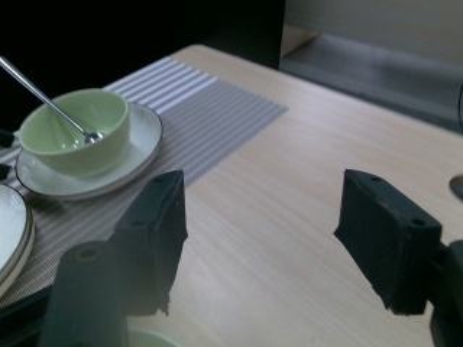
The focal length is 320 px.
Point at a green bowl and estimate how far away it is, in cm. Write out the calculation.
Pixel: (51, 138)
Edges: (19, 132), (129, 132)
Apparent size = 129 - 19 = 110 px
Physical size ≈ 12.1 cm
Depth = focal length * physical size / apparent size = 320 * 12.1 / 110 = 35.2 cm
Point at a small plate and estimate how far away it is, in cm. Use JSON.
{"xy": [61, 187], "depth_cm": 36.9}
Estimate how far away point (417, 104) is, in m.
1.52
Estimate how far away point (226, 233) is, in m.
0.32
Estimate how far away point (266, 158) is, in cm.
39.2
